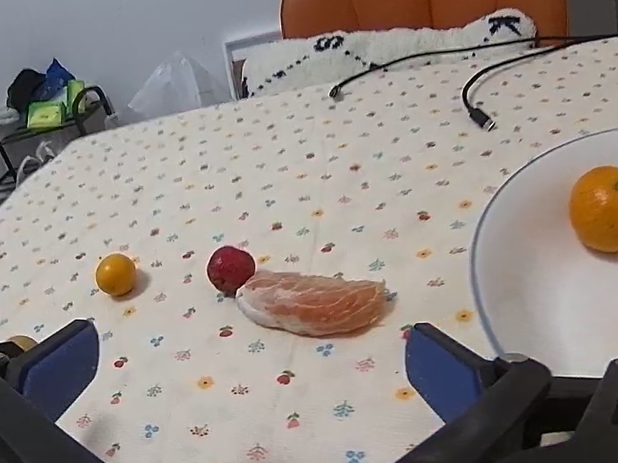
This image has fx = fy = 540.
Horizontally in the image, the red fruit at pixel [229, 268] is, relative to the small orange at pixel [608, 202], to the left.
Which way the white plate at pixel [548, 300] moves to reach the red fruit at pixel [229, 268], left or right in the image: left.
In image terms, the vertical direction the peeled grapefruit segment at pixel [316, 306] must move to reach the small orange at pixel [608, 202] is up.
